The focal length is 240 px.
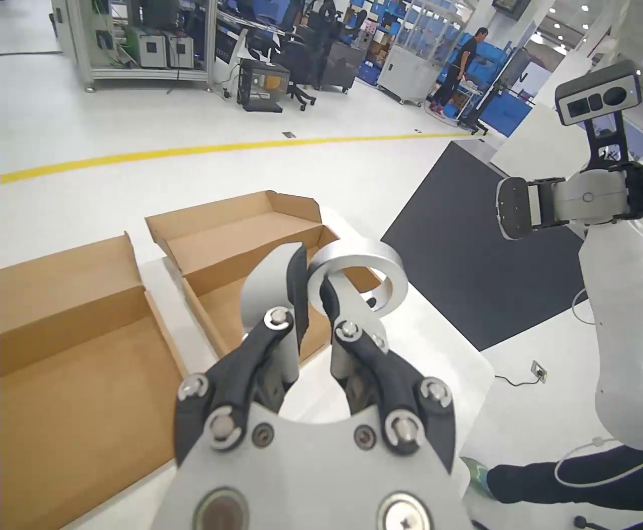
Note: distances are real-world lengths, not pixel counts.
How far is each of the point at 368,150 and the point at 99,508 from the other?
10.991 ft

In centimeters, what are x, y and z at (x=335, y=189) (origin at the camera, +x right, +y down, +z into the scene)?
(19.7, -72.6, 219.6)

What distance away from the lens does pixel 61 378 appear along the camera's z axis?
29.7 cm

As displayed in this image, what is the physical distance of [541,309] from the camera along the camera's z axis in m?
0.867

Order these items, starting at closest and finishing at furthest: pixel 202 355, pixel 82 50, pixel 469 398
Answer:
pixel 202 355
pixel 469 398
pixel 82 50

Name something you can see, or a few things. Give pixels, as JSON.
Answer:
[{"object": "thick silver metal ring", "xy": [358, 251]}]

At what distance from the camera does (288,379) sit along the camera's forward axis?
0.095 meters

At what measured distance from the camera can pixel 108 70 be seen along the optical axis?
6.467ft

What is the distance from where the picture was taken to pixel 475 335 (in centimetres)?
112.9

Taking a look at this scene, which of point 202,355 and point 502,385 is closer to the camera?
point 202,355

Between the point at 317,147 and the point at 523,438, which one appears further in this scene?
the point at 317,147

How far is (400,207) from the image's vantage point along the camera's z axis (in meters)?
2.376

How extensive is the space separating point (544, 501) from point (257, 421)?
4.575 ft

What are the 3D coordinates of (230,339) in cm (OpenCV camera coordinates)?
(-14.0, 11.8, 40.1)

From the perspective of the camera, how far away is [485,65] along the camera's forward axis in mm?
4489

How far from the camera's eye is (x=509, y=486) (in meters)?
0.879

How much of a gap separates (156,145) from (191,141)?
276 mm

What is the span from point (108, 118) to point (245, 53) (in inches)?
68.10
